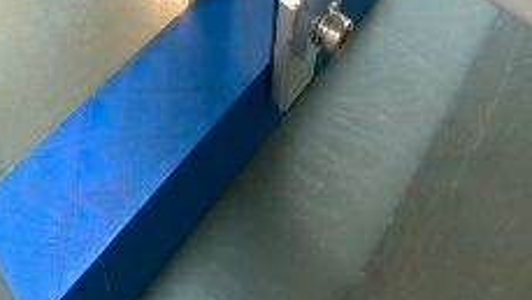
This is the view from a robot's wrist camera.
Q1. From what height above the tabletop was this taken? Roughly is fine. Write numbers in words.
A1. fourteen centimetres

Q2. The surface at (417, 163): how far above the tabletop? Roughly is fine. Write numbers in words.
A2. zero centimetres

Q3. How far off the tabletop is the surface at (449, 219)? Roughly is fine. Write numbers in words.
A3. two centimetres

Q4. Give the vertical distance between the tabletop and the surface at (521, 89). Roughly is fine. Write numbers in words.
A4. three centimetres

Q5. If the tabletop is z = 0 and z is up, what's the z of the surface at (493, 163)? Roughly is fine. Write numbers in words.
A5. three centimetres

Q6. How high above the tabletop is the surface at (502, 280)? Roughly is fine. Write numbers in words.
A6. three centimetres

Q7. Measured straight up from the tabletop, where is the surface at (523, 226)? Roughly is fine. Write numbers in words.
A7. three centimetres

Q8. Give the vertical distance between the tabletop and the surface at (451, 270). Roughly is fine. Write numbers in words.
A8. three centimetres

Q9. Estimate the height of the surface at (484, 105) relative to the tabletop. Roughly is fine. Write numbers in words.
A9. two centimetres

